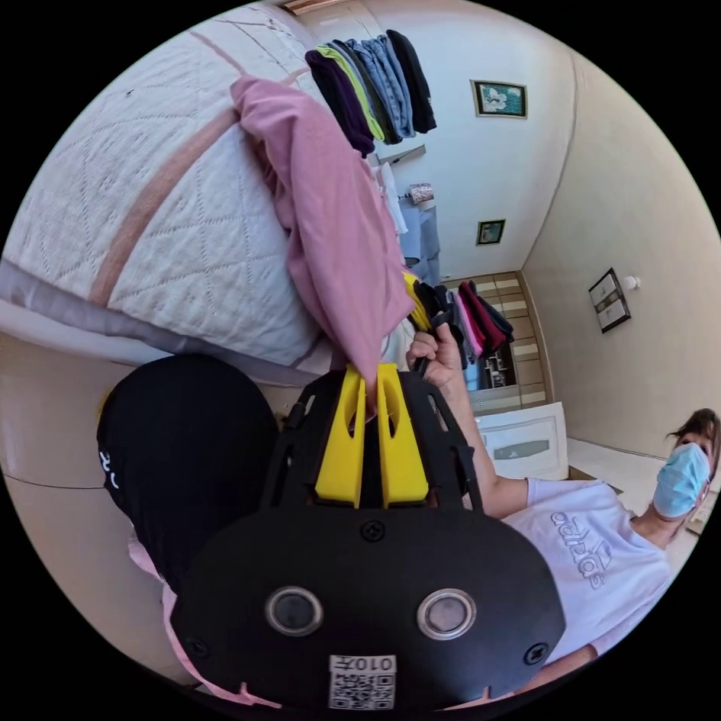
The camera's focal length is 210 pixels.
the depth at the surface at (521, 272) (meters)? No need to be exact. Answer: 3.18 meters
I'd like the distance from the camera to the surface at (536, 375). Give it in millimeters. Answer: 2970 millimeters
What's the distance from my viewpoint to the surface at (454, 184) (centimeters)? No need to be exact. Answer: 181 centimeters
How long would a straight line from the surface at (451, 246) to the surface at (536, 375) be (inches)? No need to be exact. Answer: 103 inches
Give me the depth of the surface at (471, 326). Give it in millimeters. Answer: 798 millimeters
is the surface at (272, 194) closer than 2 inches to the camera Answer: no
